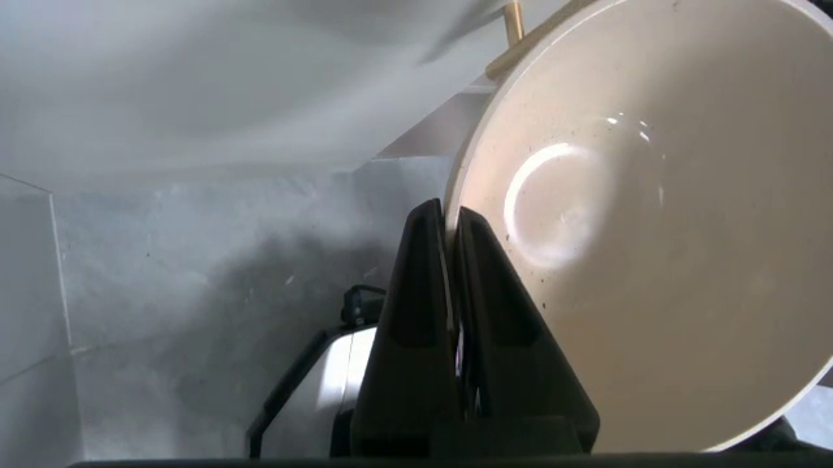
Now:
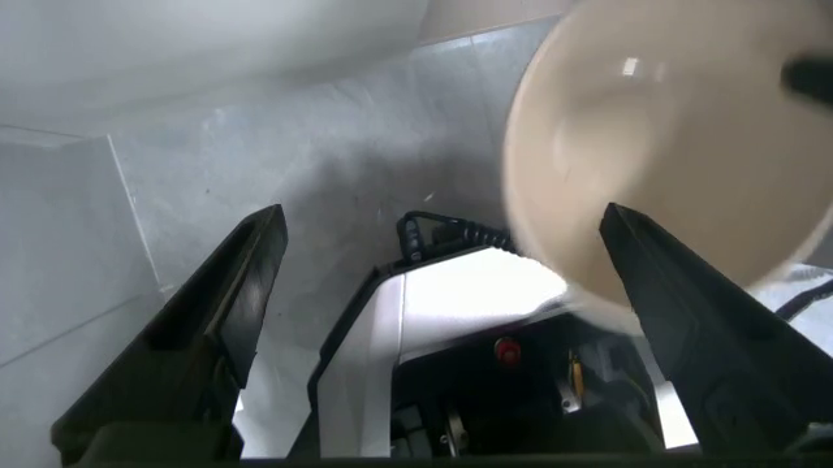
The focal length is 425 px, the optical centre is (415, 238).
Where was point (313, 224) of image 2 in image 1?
[247, 294]
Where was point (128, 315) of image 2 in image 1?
[41, 375]
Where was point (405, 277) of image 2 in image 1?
[352, 337]
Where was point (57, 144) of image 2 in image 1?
[11, 195]
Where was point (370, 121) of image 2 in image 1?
[311, 209]
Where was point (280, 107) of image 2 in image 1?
[234, 188]
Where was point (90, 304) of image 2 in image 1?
[13, 360]
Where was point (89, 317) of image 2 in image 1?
[10, 373]
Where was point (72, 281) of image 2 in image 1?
[2, 333]
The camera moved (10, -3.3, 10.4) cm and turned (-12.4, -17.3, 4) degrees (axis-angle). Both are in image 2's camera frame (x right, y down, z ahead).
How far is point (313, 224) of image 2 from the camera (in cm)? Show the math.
In image 1: (247, 294)
Lens distortion: small
Without the rotation = (247, 294) rotated by (12.4, 17.3, -4) degrees = (385, 207)
Disparity in x = 385 - 313 = 72 px
Pixels from centre = 385 - 415 = -30 px
Depth = (focal length * move right - pixels from centre * move ahead) / disparity = (425 * 10 - (-30) * 10.4) / 72 = (4250 - (-312)) / 72 = 4562 / 72 = 63.4 cm
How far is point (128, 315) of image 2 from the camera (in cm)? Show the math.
In image 1: (41, 375)
Lens distortion: small
Without the rotation = (41, 375) rotated by (12.4, 17.3, -4) degrees = (240, 280)
Disparity in x = 240 - 128 = 112 px
Pixels from centre = 240 - 415 = -175 px
Depth = (focal length * move right - pixels from centre * move ahead) / disparity = (425 * 10 - (-175) * 10.4) / 112 = (4250 - (-1820)) / 112 = 6070 / 112 = 54.2 cm
